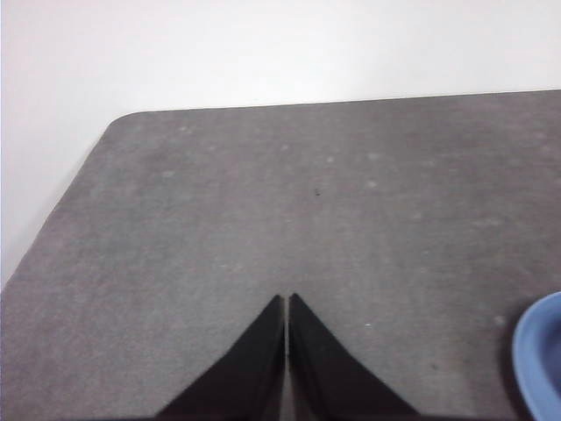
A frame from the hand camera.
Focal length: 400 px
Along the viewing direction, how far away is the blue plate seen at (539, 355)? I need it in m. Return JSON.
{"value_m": 0.327}
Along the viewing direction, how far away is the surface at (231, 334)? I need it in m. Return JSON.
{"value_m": 0.361}
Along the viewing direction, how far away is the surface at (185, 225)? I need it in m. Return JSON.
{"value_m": 0.483}
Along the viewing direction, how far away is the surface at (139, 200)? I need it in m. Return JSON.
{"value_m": 0.527}
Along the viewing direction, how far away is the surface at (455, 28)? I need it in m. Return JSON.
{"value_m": 0.678}
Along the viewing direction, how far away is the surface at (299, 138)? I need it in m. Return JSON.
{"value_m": 0.644}
